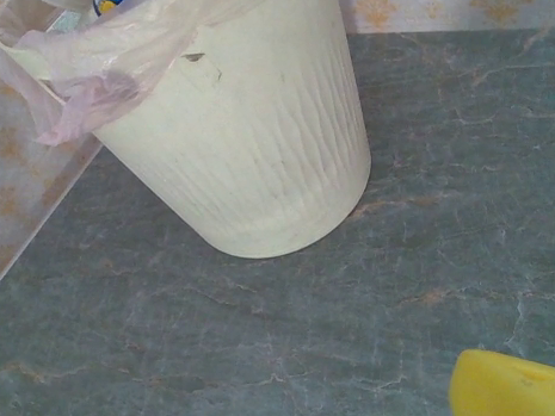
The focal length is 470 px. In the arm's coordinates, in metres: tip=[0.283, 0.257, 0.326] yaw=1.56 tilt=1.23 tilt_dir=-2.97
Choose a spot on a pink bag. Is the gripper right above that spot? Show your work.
Pink bag: at (100, 74)
Where the gripper would land: below the image
Error right in the image ~ -0.095 m
Error up in the image ~ 0.207 m
Image right, in the arm's axes = (cos(yaw), sin(yaw)) = (cos(1.56), sin(1.56)) = (0.011, 1.000)
Image up, in the arm's axes = (-sin(yaw), cos(yaw)) = (-1.000, 0.011)
Move = error right * image right + error up * image up = -0.095 * (0.011, 1.000) + 0.207 * (-1.000, 0.011) = (-0.208, -0.093) m
Goal = tip + move = (0.283, 0.257) + (-0.208, -0.093) = (0.075, 0.164) m
Distance to move = sqrt((-0.208)**2 + (-0.093)**2) = 0.228 m
Lined up (within 0.02 m)? 0.228 >= 0.02, so no
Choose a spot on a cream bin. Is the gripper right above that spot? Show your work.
Cream bin: at (250, 141)
Where the gripper would land: below the image
Error right in the image ~ -0.042 m
Error up in the image ~ 0.230 m
Image right, in the arm's axes = (cos(yaw), sin(yaw)) = (cos(1.56), sin(1.56)) = (0.011, 1.000)
Image up, in the arm's axes = (-sin(yaw), cos(yaw)) = (-1.000, 0.011)
Move = error right * image right + error up * image up = -0.042 * (0.011, 1.000) + 0.230 * (-1.000, 0.011) = (-0.230, -0.039) m
Goal = tip + move = (0.283, 0.257) + (-0.230, -0.039) = (0.053, 0.218) m
Distance to move = sqrt((-0.230)**2 + (-0.039)**2) = 0.233 m
Lined up (within 0.02 m)? 0.233 >= 0.02, so no
